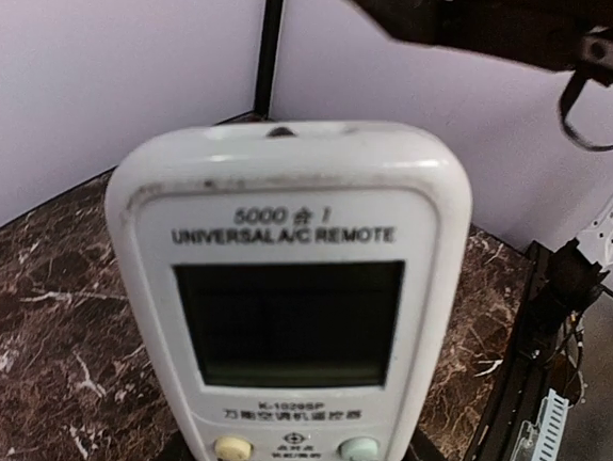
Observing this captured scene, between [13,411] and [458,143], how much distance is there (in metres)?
0.830

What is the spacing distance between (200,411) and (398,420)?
3.9cm

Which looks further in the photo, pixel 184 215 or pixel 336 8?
pixel 336 8

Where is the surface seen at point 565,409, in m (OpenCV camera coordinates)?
(0.359, 0.240, 0.373)

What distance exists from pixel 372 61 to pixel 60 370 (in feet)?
2.505

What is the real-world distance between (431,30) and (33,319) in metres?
0.489

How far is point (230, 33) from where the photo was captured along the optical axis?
714 mm

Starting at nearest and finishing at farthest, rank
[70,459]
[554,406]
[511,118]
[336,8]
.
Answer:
[70,459], [554,406], [511,118], [336,8]

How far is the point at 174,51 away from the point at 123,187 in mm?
707

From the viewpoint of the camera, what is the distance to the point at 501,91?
583 mm

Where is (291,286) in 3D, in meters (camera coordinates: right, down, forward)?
(-0.002, 0.008, 0.053)

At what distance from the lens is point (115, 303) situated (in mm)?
405

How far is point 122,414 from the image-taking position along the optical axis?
30.6 cm

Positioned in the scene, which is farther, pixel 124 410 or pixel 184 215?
pixel 124 410

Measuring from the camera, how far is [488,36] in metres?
0.103

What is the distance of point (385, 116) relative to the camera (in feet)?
2.467

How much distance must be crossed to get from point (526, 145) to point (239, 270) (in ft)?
2.351

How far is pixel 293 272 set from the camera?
5.2cm

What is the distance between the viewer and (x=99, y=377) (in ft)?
1.084

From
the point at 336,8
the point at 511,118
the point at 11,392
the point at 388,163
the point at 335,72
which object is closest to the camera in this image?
the point at 388,163

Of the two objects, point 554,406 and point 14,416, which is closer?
point 14,416

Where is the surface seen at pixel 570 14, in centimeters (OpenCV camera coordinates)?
(8.4, -6.8, 8.0)

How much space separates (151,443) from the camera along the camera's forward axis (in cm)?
29.3
